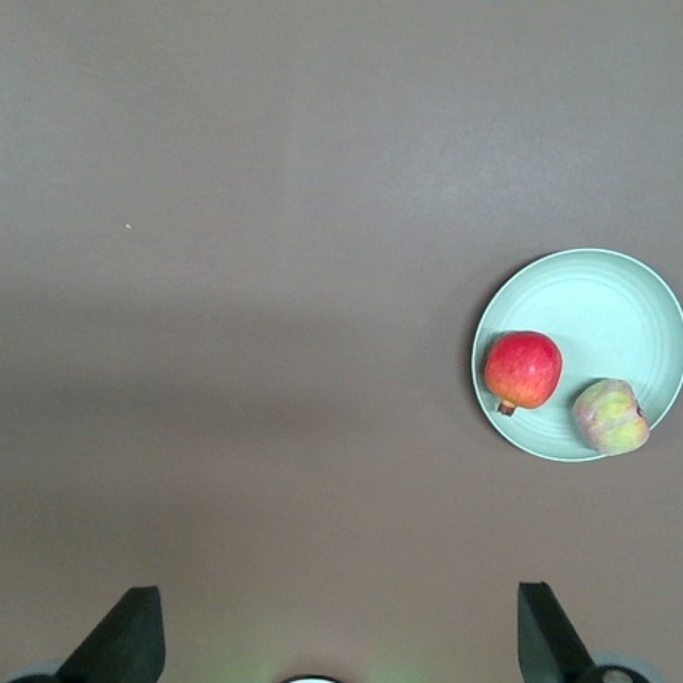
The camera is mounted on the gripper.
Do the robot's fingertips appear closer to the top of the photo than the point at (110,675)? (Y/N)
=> Y
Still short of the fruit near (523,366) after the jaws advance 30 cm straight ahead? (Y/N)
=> Y
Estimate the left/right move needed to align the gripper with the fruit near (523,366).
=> Right by 150 mm
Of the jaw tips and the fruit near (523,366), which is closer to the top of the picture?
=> The fruit near (523,366)
